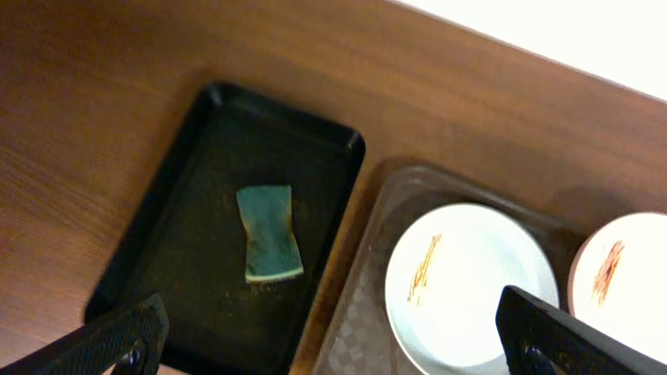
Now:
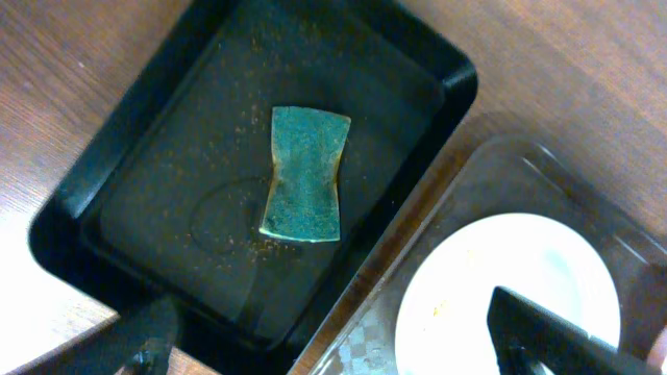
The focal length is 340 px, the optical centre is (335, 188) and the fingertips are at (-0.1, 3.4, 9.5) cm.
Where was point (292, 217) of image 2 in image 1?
[265, 260]
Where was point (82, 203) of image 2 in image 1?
[115, 293]
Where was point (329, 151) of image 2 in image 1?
[280, 210]
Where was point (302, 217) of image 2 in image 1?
[272, 259]
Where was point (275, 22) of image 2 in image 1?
[228, 138]
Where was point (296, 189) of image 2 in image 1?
[264, 240]
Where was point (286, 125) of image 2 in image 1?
[247, 201]
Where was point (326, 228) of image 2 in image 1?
[291, 262]
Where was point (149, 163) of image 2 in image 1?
[159, 252]
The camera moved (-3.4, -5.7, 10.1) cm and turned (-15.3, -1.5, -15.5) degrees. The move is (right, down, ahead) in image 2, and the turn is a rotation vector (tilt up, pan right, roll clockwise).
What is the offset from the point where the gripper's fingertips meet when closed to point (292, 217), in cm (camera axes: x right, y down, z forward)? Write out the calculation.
Same point in image 1: (265, 260)
Lens distortion: small
Corrected for the turn = (265, 260) rotated by (15.3, 1.5, 15.5) degrees = (271, 149)
Shift in y = 149 - 217 = -68 px
Pixels from centre = 149 - 188 = -39 px
Depth = (focal length * move down - pixels from centre * move ahead) / shift = (340 * (-5.7) - (-39) * 10.1) / (-68) = (-1938 - (-393.9)) / (-68) = -1544.1 / (-68) = 22.7 cm
Right of the camera = (x - centre x) * depth / focal length = (292 - 335) * 22.7 / 340 = -2.9 cm
Down from the camera = (y - centre y) * depth / focal length = (217 - 188) * 22.7 / 340 = 1.9 cm
From the fingertips = (right, down, depth) - fingertips = (-2.9, 1.9, 22.7) - (-0.1, 3.4, 9.5) = (-2.8, -1.5, 13.2) cm
Between the fingers? no
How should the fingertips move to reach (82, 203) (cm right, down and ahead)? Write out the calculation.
Same point in image 1: (115, 293)
Lens distortion: small
Corrected for the turn = (115, 293) rotated by (15.3, 1.5, 15.5) degrees = (125, 141)
Shift in y = 141 - 203 = -62 px
Pixels from centre = 141 - 188 = -47 px
Depth = (focal length * move down - pixels from centre * move ahead) / shift = (340 * (-5.7) - (-47) * 10.1) / (-62) = (-1938 - (-474.7)) / (-62) = -1463.3 / (-62) = 23.6 cm
Right of the camera: about -17.8 cm
Down from the camera: about 1.1 cm
From the fingertips = (right, down, depth) - fingertips = (-17.8, 1.1, 23.6) - (-0.1, 3.4, 9.5) = (-17.7, -2.3, 14.1) cm
Between the fingers? no
